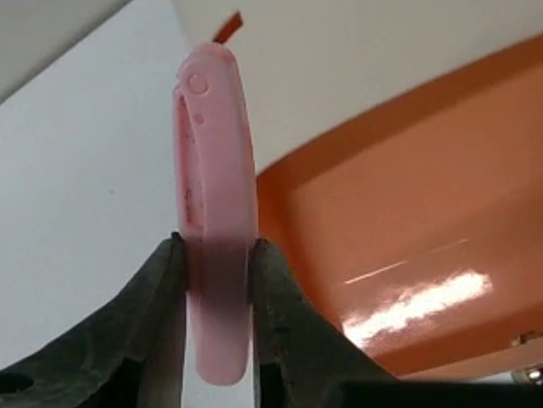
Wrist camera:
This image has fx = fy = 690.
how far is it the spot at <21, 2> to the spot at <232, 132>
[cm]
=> ~48 cm
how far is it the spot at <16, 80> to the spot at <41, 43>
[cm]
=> ~6 cm
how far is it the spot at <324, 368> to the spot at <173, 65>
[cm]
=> ~52 cm
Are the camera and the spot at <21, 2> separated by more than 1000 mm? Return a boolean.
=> false
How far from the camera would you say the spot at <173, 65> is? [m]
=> Its depth is about 0.57 m.
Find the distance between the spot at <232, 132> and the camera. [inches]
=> Maybe 5 in.
